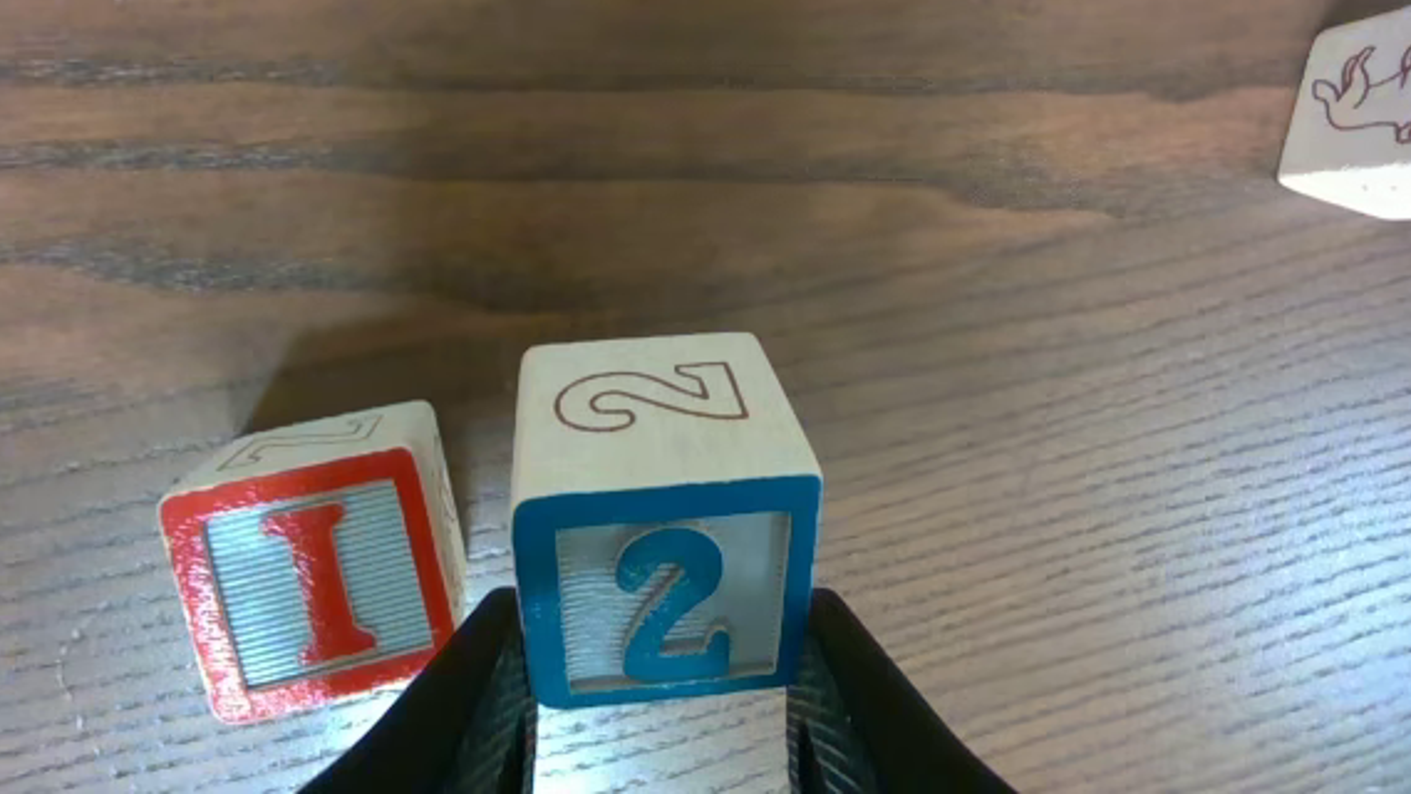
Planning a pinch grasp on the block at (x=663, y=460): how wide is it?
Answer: Around 2.9 cm, I'd say.
